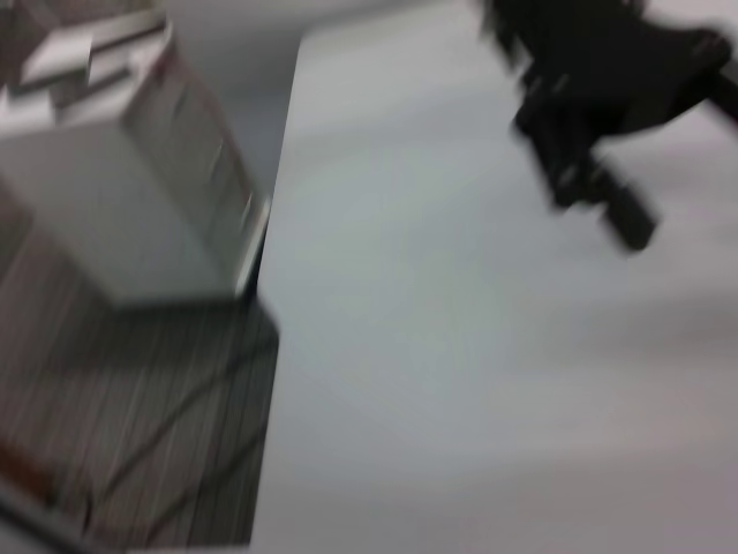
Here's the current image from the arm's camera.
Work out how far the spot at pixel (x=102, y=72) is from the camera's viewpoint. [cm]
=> 120.3 centimeters
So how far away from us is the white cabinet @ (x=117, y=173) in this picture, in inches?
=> 49.6 inches
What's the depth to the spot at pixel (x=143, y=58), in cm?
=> 120.7 centimeters
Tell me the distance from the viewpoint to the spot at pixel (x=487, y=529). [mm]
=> 351 millimeters
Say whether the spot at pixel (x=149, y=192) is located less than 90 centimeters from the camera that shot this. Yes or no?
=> No
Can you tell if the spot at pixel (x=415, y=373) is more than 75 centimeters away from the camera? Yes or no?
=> No
